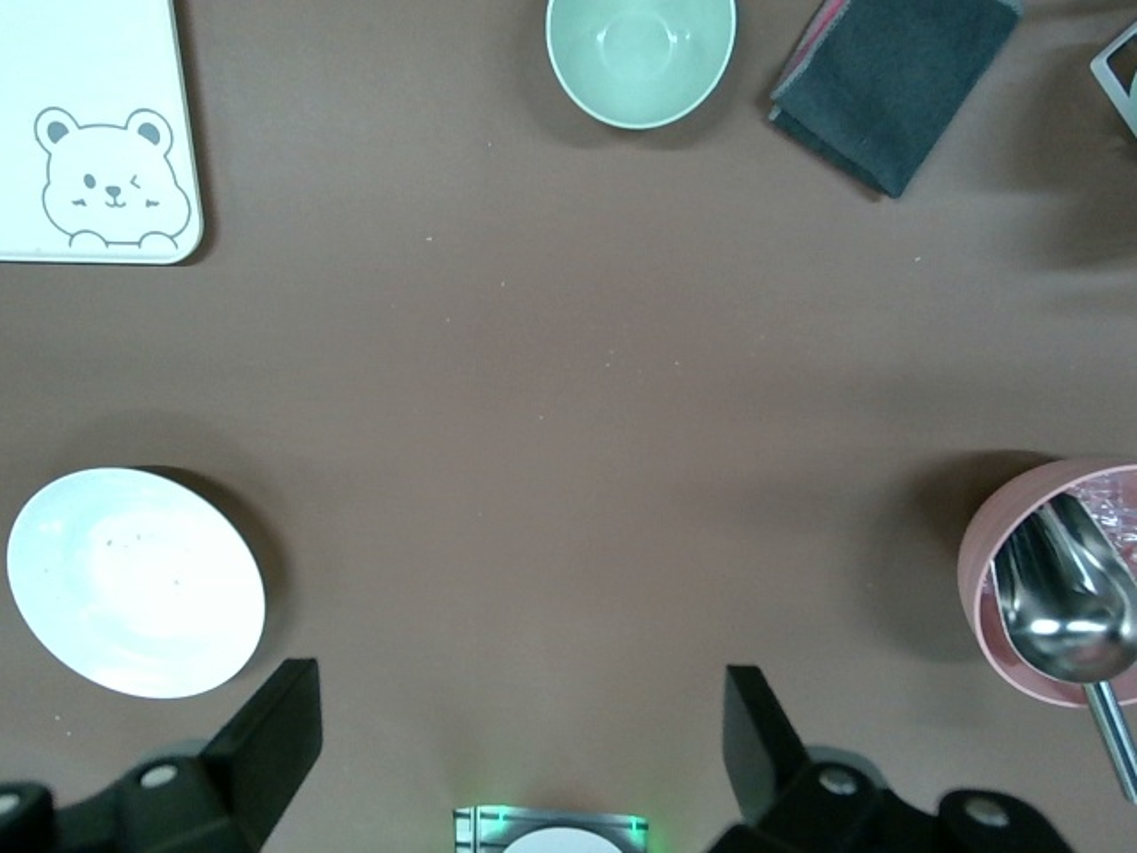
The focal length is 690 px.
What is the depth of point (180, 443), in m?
0.590
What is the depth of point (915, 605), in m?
0.605
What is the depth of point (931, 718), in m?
0.639
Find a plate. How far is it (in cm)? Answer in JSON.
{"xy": [135, 581], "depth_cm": 62.2}
